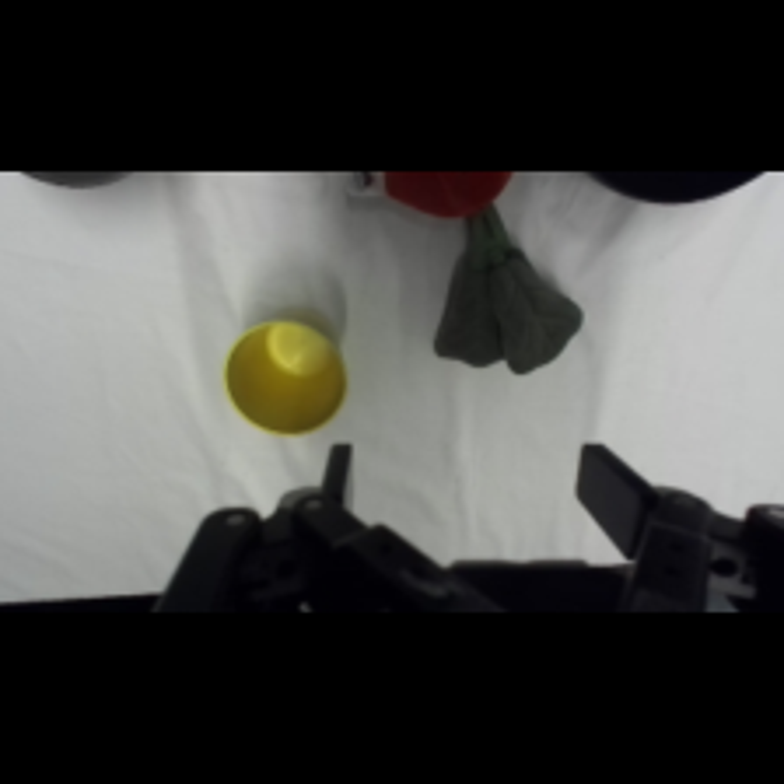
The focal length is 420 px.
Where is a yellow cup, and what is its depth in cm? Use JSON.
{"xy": [285, 376], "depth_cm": 34.6}
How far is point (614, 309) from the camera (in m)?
0.342
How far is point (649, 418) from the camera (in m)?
0.385
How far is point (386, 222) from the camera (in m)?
0.308
